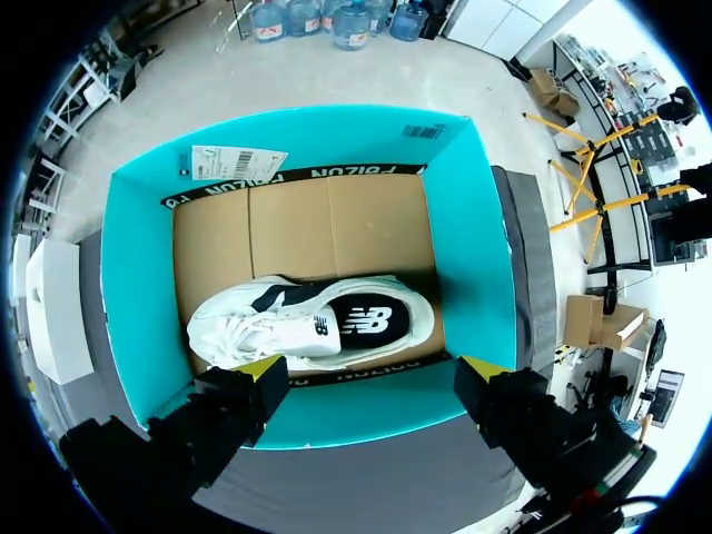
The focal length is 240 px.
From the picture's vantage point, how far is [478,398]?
0.078 m

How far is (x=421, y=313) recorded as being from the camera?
210 mm

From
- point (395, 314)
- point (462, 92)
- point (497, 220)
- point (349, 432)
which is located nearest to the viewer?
point (349, 432)

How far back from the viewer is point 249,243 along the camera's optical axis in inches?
11.21

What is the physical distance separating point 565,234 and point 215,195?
2100mm

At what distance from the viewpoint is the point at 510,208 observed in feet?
1.215

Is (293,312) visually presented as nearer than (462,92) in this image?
Yes

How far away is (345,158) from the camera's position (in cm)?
25.7

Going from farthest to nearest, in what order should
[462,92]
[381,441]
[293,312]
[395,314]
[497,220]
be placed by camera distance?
[462,92]
[381,441]
[395,314]
[293,312]
[497,220]

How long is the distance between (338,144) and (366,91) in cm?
137.1

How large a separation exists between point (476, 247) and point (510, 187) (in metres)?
0.258

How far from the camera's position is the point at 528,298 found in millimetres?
372

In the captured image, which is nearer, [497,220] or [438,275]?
[497,220]

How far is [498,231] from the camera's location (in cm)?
18.8

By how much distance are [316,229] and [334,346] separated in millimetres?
160

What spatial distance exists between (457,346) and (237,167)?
0.356 meters

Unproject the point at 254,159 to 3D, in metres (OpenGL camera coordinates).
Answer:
(-0.132, 0.127, -0.214)

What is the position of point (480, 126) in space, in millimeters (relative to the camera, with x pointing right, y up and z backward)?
(756, 1041, -1285)

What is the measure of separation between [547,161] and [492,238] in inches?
80.92

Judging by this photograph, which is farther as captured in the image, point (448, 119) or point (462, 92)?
point (462, 92)

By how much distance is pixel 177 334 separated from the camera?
0.242 metres

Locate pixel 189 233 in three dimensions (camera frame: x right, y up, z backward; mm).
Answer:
(-271, 60, -264)

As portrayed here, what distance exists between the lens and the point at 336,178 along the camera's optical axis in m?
0.308
